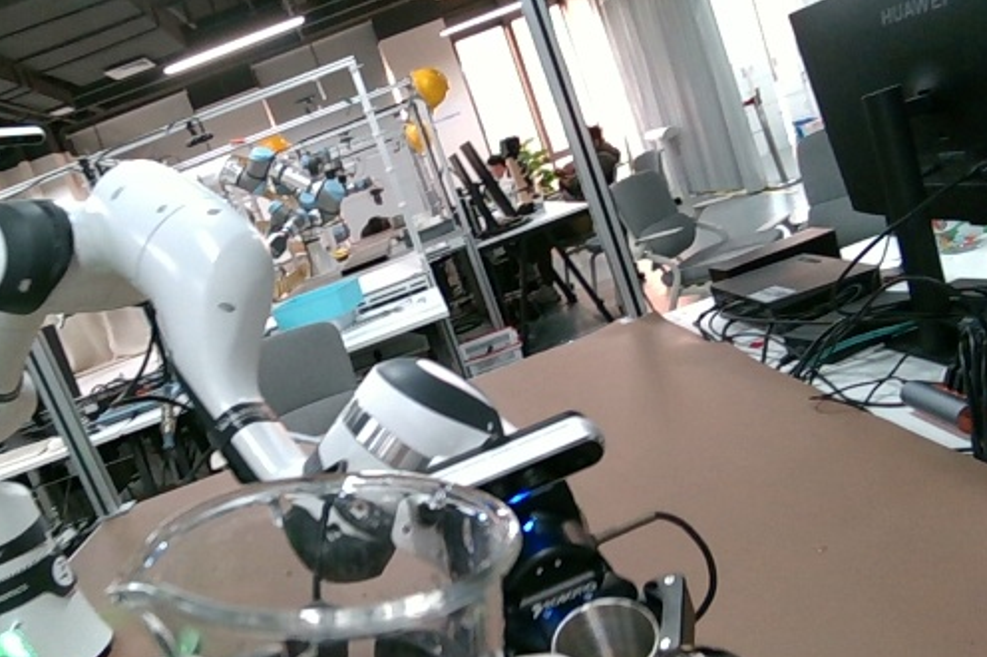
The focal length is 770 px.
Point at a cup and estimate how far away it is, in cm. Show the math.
Location: (323, 614)
Edges: (156, 639), (500, 639)
Size in the image = 500 - 156 = 344 px
True size ~ 5.0 cm
Depth = focal length * true size / size in the image = 770 * 5.0 / 344 = 11.2 cm
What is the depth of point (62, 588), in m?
0.926
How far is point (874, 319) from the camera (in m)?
1.020
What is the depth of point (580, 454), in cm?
39.6
